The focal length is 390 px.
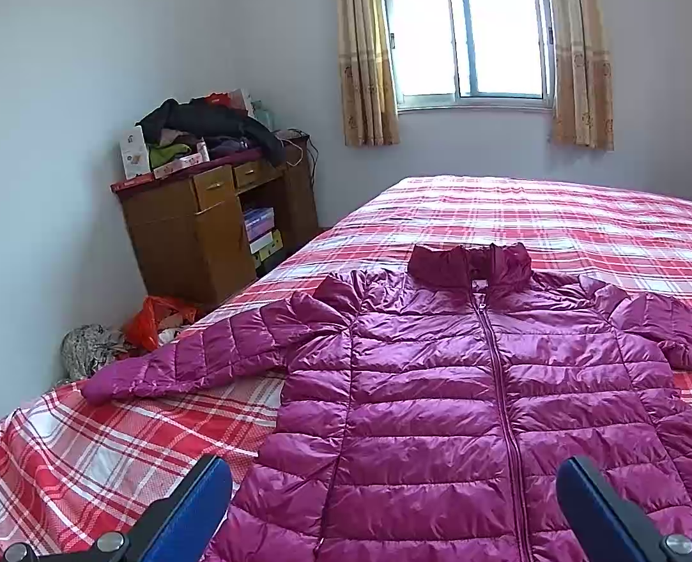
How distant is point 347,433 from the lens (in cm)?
34.8

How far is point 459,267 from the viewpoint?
1.911 ft

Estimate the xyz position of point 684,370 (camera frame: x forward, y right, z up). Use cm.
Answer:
(33.5, 40.1, -9.1)

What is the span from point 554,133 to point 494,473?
89.33 inches

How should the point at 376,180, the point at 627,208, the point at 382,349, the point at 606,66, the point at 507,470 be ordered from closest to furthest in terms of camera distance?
the point at 507,470 → the point at 382,349 → the point at 627,208 → the point at 606,66 → the point at 376,180

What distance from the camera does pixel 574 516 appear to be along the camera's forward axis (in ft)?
0.267

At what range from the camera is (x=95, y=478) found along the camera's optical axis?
0.335m

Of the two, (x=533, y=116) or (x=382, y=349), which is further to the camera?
(x=533, y=116)

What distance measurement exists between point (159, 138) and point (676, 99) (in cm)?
291.1

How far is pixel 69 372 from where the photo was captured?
155.0cm

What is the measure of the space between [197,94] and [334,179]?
1137mm

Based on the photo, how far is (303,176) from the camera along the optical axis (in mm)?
2611

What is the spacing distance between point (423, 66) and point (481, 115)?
49.9 centimetres

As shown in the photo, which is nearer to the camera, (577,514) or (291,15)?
(577,514)

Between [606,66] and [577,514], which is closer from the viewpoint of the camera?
[577,514]

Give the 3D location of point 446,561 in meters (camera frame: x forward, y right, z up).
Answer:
(0.219, 0.067, -0.195)

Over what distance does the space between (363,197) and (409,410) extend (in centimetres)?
243.2

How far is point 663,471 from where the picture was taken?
0.717 ft

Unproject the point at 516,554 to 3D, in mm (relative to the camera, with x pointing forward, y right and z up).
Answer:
(207, 116, -188)

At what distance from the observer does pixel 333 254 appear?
0.835m

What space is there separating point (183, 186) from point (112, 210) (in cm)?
53.1

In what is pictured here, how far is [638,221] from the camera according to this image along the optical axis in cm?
89.2

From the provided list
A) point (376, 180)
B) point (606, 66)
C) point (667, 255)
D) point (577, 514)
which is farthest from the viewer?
point (376, 180)
